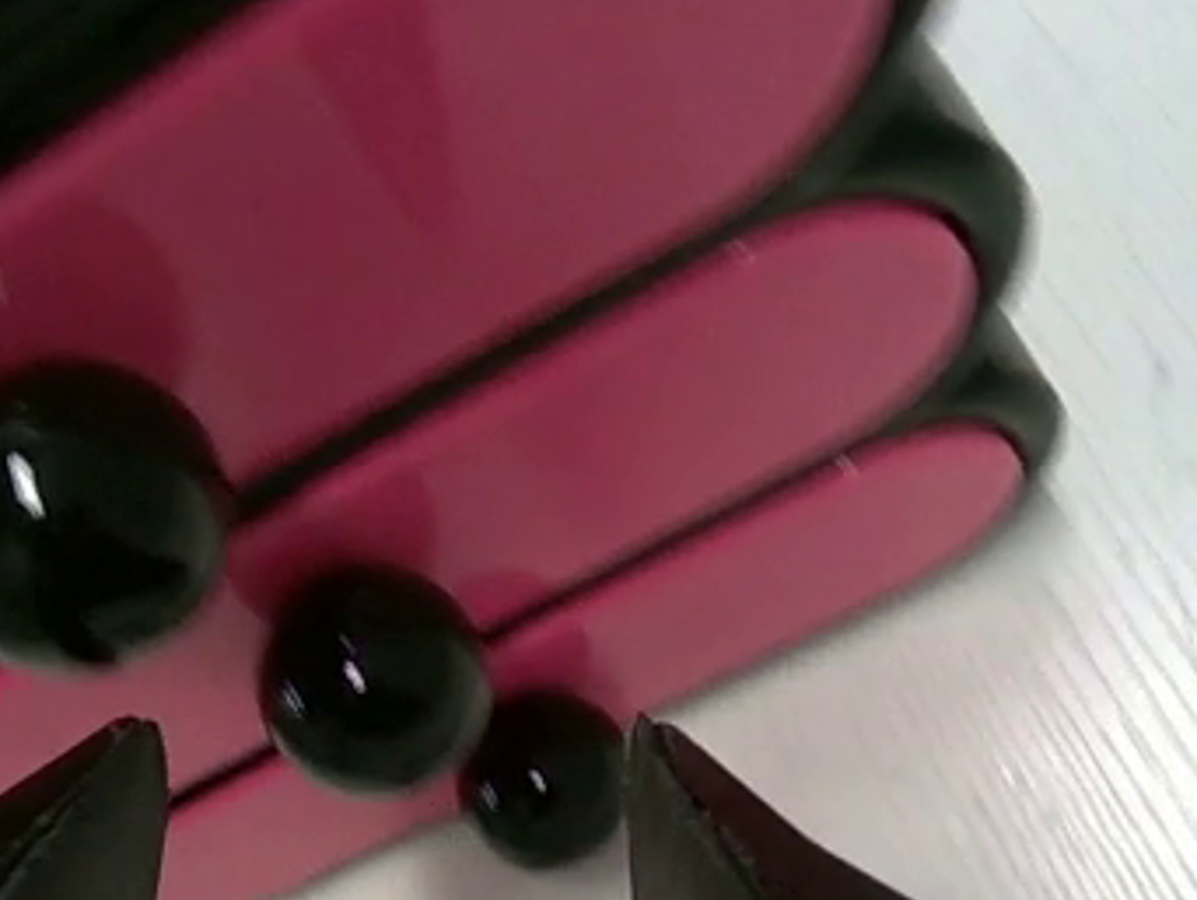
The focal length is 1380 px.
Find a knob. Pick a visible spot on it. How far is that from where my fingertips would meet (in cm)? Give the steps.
Where the fingertips would meet: at (394, 752), depth ~ 14.9 cm
Knob: at (75, 506), depth ~ 12.1 cm
Forward = object depth - fingertip depth = 12.1 - 14.9 = -2.8 cm
Right of the fingertips ~ -2.7 cm
Down from the fingertips ~ -2.5 cm
Straight-line distance = sqrt(forward**2 + right**2 + down**2) = sqrt((-2.8)**2 + (-2.7)**2 + (-2.5)**2) = 4.6 cm
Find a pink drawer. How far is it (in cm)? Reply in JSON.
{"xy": [579, 50], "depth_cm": 11.8}
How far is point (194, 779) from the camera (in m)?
0.216
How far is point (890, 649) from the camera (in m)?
0.244
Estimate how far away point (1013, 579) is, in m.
0.239
